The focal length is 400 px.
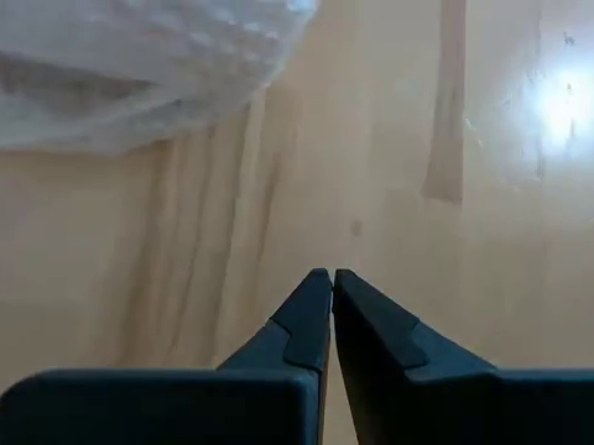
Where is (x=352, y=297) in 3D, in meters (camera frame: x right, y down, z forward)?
(0.012, 0.016, 0.086)

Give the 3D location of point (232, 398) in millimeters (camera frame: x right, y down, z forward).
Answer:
(-6, 16, 35)

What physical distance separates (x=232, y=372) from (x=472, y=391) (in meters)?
0.023

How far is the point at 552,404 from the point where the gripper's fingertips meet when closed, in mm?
74

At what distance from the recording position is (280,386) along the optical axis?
0.114ft

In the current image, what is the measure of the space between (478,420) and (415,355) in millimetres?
24

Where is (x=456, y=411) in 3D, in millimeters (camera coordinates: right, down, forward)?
(17, 20, 42)

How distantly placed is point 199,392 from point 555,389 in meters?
0.031

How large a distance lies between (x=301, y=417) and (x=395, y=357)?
0.097 ft

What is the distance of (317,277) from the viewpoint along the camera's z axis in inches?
3.84

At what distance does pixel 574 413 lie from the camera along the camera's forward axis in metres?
0.036

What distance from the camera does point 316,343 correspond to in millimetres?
66

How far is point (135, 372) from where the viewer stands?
0.036m

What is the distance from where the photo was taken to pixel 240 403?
0.035 m

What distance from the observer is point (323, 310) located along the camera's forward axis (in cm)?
7.9

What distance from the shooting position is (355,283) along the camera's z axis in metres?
0.094

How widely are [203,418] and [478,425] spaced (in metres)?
0.026

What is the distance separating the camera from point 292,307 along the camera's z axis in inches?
3.13
